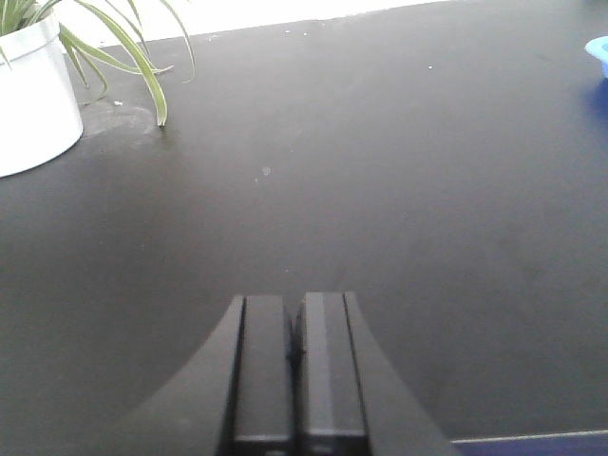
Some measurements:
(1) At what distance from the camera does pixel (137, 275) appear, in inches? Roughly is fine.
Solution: 13
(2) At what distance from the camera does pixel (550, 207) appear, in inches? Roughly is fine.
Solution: 13
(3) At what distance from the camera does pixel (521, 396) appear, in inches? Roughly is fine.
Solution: 9
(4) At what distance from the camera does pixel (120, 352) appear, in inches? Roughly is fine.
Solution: 11
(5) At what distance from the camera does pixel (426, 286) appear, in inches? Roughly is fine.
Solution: 11
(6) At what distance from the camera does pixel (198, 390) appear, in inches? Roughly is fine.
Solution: 3
